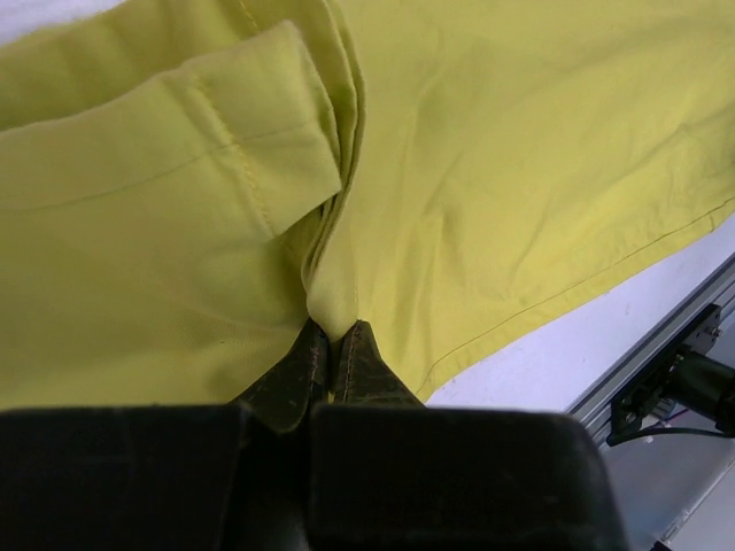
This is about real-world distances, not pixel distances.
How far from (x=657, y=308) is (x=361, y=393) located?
0.50 metres

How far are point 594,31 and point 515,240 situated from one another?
0.396ft

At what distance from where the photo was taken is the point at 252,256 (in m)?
0.18

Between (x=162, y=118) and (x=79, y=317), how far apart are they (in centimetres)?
8.6

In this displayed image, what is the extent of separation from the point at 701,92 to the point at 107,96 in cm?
37.8

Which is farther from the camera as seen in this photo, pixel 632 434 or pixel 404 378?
pixel 632 434

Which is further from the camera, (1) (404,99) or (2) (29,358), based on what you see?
(1) (404,99)

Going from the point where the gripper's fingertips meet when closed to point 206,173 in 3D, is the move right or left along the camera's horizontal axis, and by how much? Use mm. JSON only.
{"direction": "left", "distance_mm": 44}

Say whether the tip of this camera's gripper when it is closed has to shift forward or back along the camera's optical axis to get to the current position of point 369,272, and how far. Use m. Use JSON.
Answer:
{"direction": "forward", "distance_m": 0.086}

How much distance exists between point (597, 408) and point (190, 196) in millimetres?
474

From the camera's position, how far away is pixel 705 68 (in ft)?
1.02

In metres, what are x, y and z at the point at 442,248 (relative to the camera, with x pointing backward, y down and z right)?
(-0.258, -0.018, 0.048)

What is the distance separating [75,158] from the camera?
13.8 centimetres

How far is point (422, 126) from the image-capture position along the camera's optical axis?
8.55 inches

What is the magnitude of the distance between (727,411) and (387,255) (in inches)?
17.39

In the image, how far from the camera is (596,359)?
1.426ft

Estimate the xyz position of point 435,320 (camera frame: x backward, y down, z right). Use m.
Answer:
(-0.276, 0.025, 0.047)

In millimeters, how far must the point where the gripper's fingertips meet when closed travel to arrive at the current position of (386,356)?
115

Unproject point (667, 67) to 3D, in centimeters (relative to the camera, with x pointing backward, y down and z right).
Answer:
(-29.1, -13.9, 20.2)

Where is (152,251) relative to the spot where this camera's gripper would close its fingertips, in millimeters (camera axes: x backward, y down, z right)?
(-14, -27, -70)

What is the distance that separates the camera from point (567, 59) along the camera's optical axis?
0.24 metres

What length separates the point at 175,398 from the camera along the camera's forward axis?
199 millimetres

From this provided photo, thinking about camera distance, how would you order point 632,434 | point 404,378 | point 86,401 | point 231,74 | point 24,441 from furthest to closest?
point 632,434
point 404,378
point 86,401
point 231,74
point 24,441

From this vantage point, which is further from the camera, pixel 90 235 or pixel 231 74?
pixel 90 235

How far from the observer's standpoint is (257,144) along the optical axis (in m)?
0.14

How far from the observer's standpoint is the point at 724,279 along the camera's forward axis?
0.54m

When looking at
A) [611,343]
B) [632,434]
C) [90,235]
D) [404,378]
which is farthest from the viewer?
[632,434]
